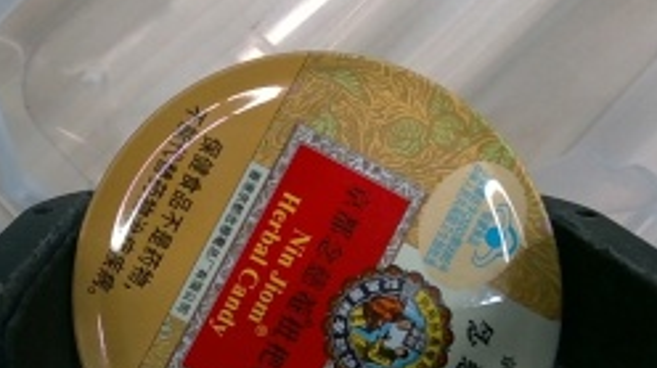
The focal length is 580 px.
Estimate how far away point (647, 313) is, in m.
0.07
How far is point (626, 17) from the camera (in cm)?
21.4
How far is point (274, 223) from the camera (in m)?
0.08
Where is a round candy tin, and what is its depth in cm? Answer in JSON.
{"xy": [319, 263], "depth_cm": 7.8}
